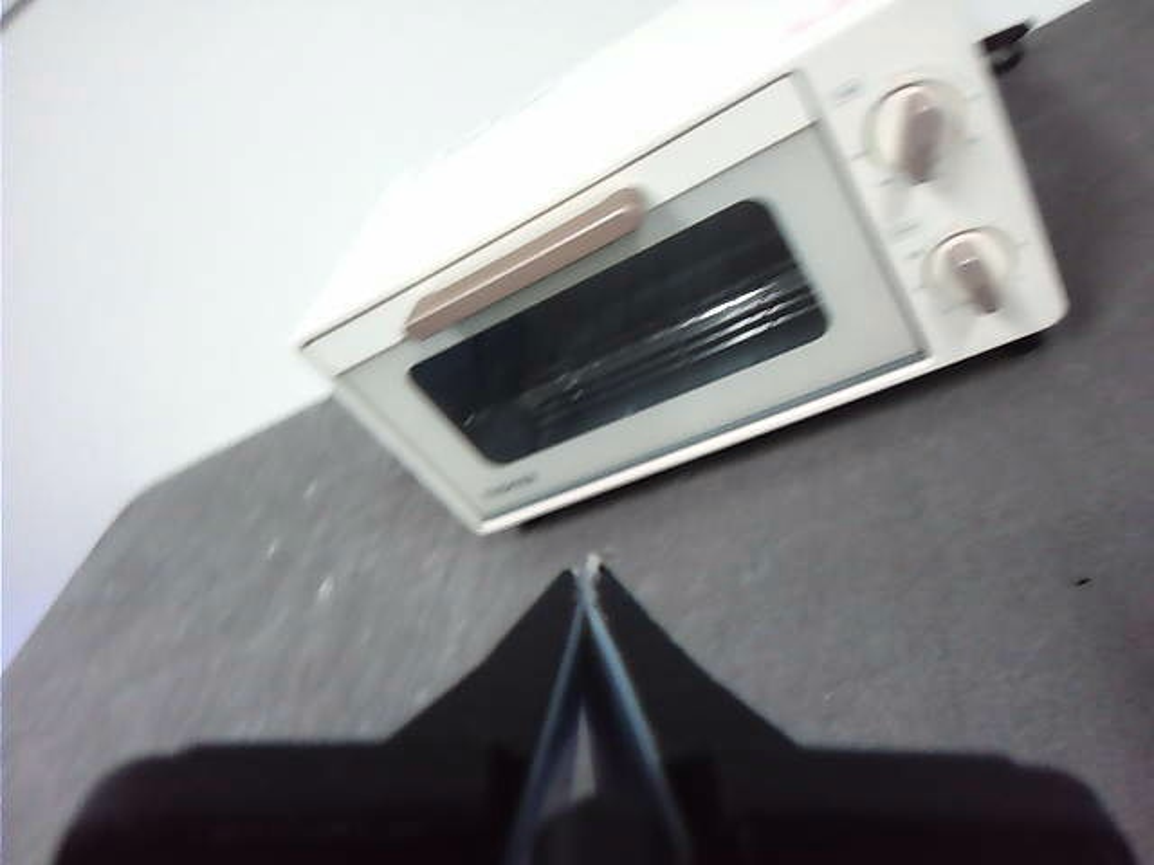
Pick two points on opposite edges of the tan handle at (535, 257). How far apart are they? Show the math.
Actual size ~ 12.9 cm
Edge pixels: (405, 327), (643, 201)
Size in pixels = sqrt((643 - 405)**2 + (327 - 201)**2) = 269 px
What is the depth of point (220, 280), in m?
0.882
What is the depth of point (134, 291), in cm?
89.8
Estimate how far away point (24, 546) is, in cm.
117.6
